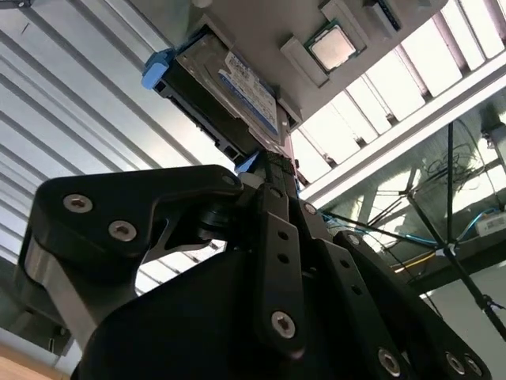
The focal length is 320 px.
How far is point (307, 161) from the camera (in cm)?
37.0
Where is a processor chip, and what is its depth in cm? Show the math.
Pixel: (333, 49)
Endpoints: (321, 33), (343, 63)
Apparent size = √((343 - 321)² + (63 - 33)²) = 37 px
Real size ≈ 3.3 cm
Depth = focal length × real size / apparent size = 320 × 3.3 / 37 = 28.5 cm
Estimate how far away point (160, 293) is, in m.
0.067
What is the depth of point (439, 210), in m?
1.404
